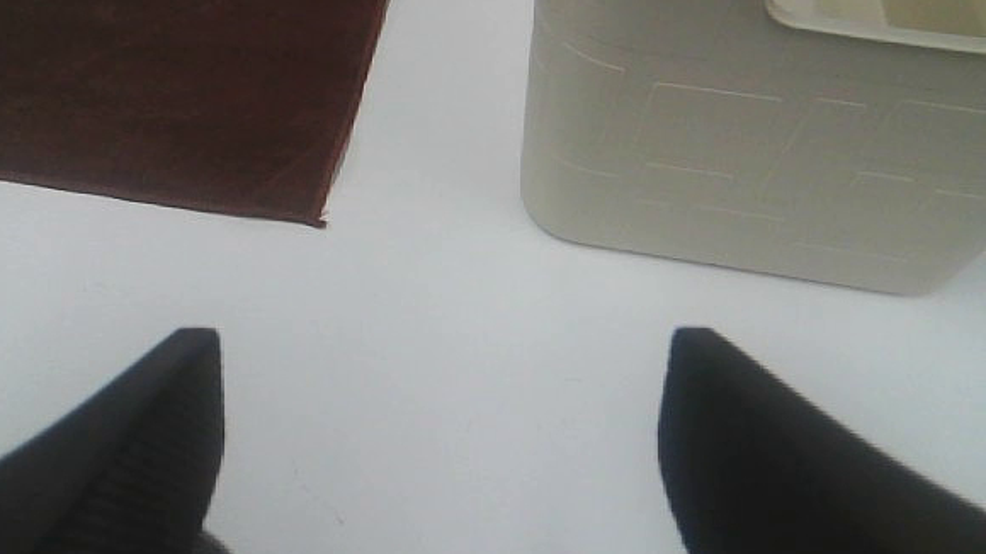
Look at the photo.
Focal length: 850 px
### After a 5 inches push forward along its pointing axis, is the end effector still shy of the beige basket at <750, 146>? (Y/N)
Y

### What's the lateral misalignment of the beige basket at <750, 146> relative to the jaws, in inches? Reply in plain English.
Looks like 5.0 inches right.

